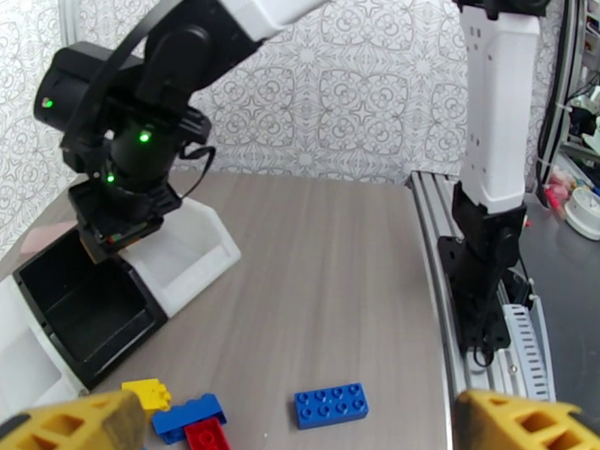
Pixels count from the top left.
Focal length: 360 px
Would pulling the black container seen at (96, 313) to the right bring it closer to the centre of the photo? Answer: yes
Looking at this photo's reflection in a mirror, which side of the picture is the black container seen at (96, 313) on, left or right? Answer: right
